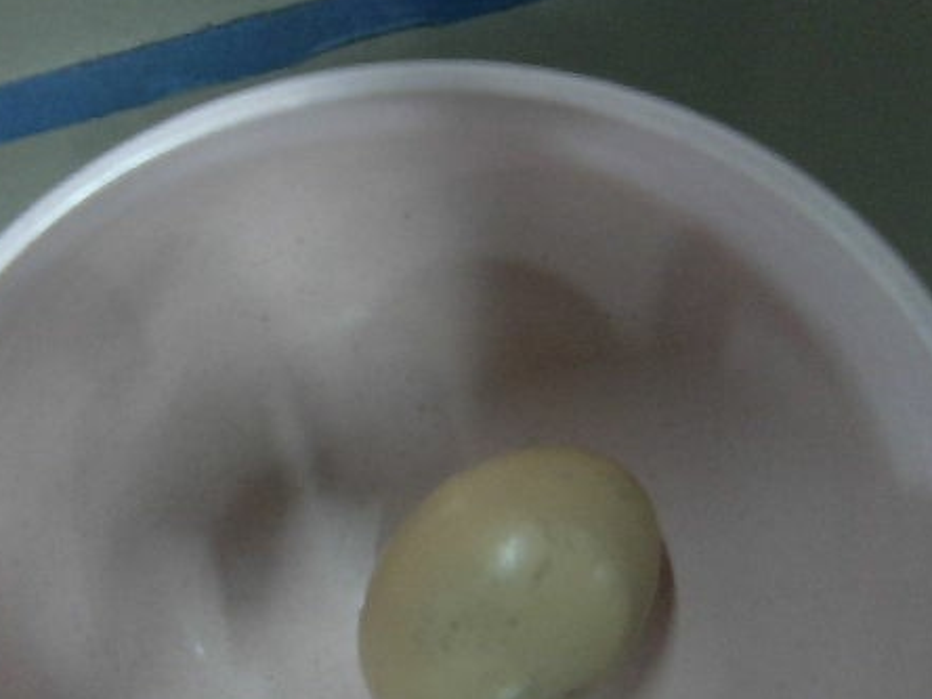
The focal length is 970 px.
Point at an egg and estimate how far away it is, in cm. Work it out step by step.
Position in the image: (513, 582)
Endpoints: (361, 668), (656, 521)
Span in the image = sqrt((656 - 361)**2 + (668 - 521)**2) = 330 px
True span ~ 5.4 cm
Distance = focal length * true span / span in the image = 970 * 5.4 / 330 = 15.9 cm
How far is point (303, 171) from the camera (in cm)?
14.0
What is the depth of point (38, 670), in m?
0.159
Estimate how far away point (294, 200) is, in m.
0.147
